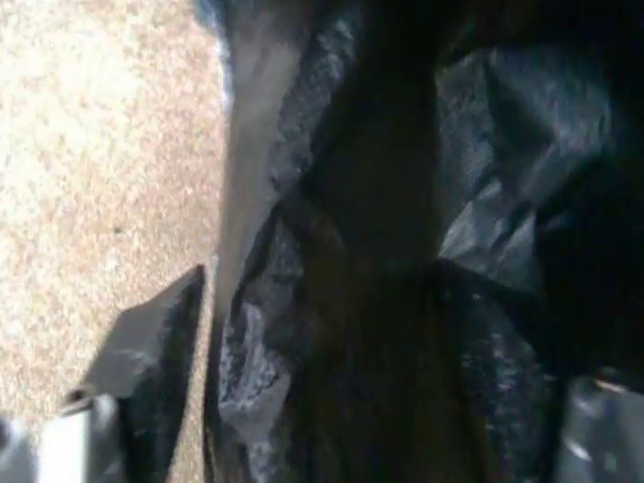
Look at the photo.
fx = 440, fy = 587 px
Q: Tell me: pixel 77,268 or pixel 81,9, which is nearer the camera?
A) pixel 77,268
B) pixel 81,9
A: A
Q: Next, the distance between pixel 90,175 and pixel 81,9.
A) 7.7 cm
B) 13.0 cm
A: B
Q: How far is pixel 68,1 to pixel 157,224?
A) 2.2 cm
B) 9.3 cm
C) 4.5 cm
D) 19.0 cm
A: D
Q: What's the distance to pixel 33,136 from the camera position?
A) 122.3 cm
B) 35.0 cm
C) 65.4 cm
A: B
